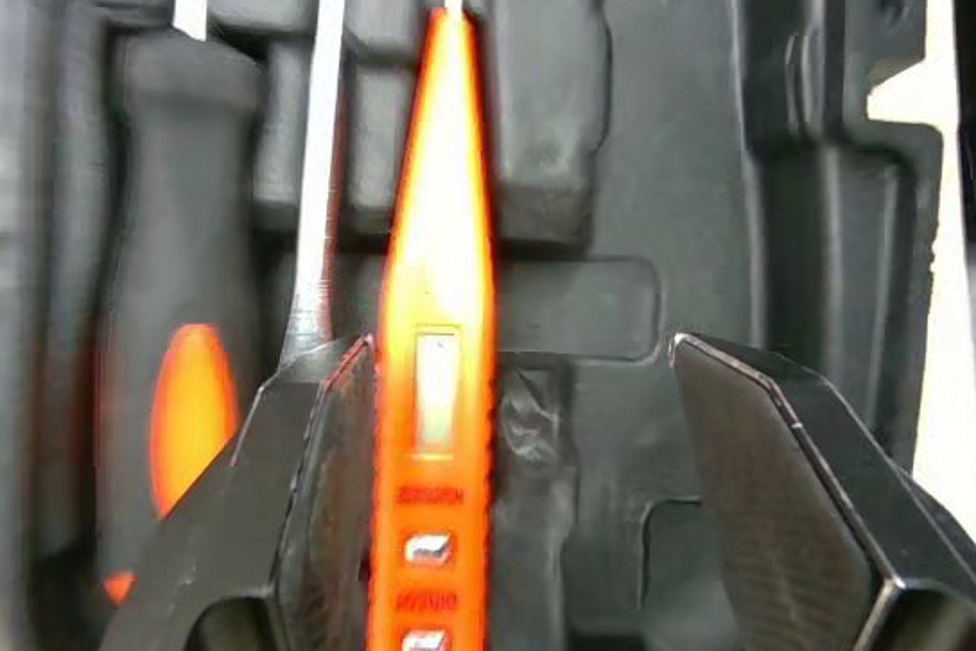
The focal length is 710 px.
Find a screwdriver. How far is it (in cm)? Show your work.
Pixel: (436, 309)
Edges: (382, 298), (494, 303)
Size in the image = √((494 − 382)² + (303 − 298)²) = 112 px
True size ≈ 1.8 cm
Depth = focal length × true size ÷ size in the image = 710 × 1.8 ÷ 112 = 11.4 cm
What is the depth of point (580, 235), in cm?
12.6
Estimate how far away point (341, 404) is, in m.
0.086
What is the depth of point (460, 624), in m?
0.108
